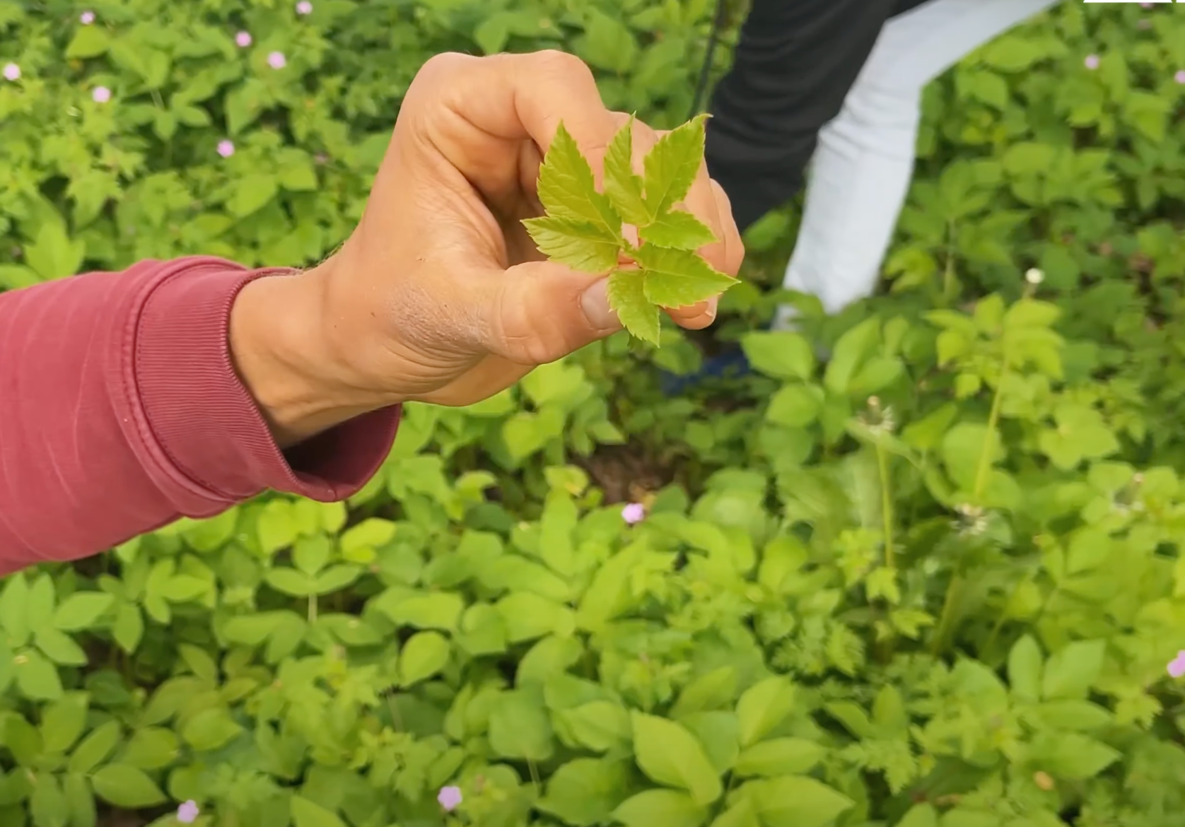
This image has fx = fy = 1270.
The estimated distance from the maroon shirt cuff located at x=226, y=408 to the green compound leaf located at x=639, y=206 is 6.7 in.
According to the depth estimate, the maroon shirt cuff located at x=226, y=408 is 15.8 in from the camera.
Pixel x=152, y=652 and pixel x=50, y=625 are 3.0 in apart.
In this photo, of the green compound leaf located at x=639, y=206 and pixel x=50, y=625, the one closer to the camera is the green compound leaf located at x=639, y=206.
